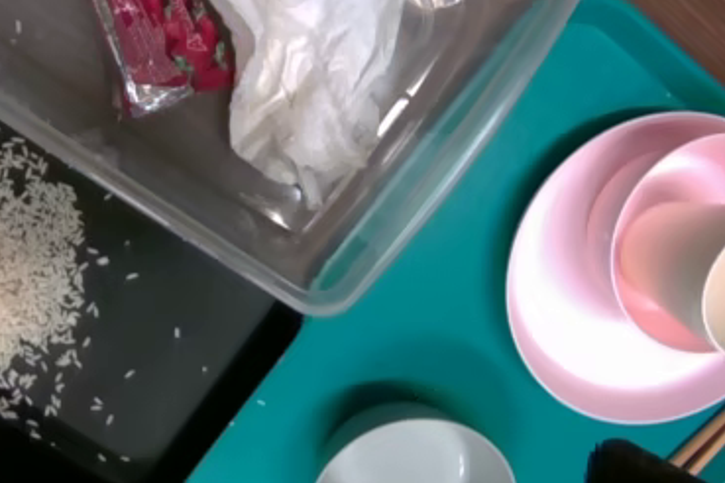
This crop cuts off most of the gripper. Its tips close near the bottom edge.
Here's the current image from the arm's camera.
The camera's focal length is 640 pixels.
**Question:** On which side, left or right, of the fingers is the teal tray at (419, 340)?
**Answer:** right

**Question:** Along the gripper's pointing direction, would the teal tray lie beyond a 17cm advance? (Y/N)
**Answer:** Y.

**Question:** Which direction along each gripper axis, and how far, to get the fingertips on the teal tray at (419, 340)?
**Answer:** Right: 8.2cm, down: 15.4cm, forward: 24.9cm.

